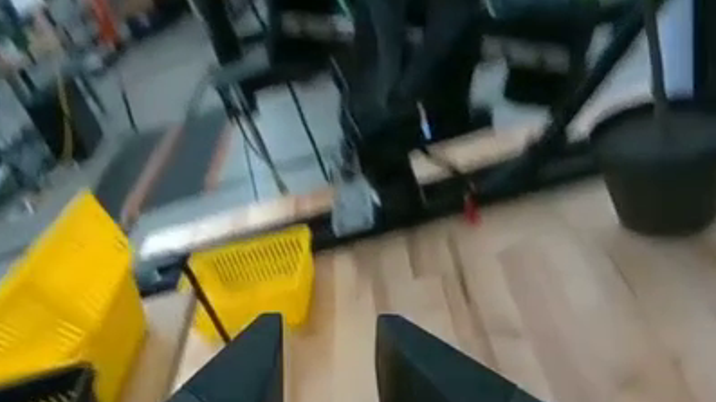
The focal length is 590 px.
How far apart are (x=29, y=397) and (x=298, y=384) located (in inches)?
11.27

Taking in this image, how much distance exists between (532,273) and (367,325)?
0.580ft

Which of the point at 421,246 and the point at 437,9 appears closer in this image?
the point at 437,9

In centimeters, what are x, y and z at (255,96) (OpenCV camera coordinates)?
(-19.7, -19.7, 110.5)

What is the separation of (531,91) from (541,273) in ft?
0.98

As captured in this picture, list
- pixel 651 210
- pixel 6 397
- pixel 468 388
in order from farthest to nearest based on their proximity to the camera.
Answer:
pixel 651 210
pixel 6 397
pixel 468 388

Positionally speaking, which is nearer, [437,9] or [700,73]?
[437,9]

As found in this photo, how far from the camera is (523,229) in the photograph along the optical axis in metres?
0.69

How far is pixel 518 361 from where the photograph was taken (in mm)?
530

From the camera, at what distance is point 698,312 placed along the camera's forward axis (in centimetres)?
52.3

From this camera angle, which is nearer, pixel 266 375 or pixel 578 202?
pixel 266 375

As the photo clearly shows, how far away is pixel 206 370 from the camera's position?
7.7cm

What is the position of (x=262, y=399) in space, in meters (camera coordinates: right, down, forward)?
(-0.012, 0.024, 0.070)

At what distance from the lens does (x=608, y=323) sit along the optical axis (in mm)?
539

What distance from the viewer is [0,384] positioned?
1.104 ft

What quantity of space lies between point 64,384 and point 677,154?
52.7 cm

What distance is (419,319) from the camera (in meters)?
0.61

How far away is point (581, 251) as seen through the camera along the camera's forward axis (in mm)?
629

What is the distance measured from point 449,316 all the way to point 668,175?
0.757 feet

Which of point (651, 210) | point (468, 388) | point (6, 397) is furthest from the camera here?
point (651, 210)

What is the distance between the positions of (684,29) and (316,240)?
1.504 feet

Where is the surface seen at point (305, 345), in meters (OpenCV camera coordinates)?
(-0.057, 0.156, 0.620)

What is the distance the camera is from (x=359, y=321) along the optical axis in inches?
24.73
